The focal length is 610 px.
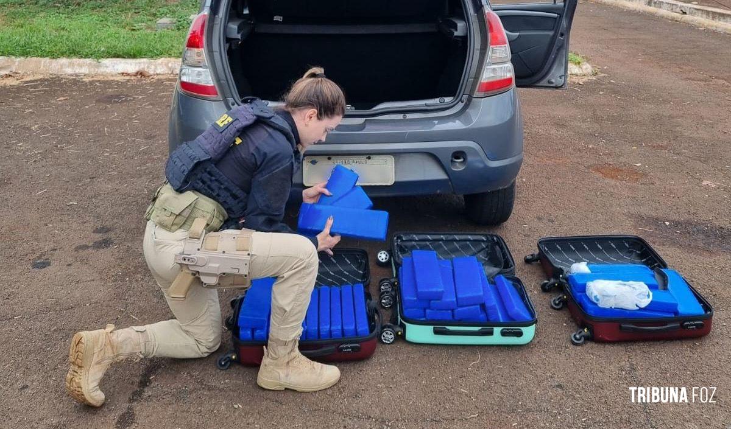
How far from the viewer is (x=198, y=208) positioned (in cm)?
235

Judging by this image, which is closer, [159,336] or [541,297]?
[159,336]

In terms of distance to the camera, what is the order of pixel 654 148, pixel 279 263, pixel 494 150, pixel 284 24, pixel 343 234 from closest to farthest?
pixel 279 263
pixel 343 234
pixel 494 150
pixel 284 24
pixel 654 148

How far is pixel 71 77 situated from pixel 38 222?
4.70 metres

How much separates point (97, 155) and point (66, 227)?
4.97ft

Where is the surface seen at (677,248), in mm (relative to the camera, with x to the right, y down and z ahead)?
(1922, 210, 3756)

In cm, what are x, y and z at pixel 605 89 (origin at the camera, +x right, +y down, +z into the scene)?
(296, -155, 754)

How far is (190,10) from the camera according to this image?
11648mm

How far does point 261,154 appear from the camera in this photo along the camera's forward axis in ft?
7.52

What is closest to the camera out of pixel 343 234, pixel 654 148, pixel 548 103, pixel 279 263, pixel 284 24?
pixel 279 263

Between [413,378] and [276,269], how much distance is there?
783 millimetres

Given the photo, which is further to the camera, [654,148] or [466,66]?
[654,148]

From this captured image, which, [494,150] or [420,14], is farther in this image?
[420,14]

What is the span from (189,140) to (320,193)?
0.77m

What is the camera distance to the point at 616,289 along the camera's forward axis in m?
2.87

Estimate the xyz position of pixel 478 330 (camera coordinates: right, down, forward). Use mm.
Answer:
(512, 524, 2764)

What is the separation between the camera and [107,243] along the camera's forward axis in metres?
3.81

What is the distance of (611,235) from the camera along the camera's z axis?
3.54 metres

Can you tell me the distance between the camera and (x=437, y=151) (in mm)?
3211

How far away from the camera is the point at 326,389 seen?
8.43ft

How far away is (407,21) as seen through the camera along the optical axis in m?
4.34

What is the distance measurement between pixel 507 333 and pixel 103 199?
3.13m

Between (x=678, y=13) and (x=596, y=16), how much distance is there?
5.50 ft
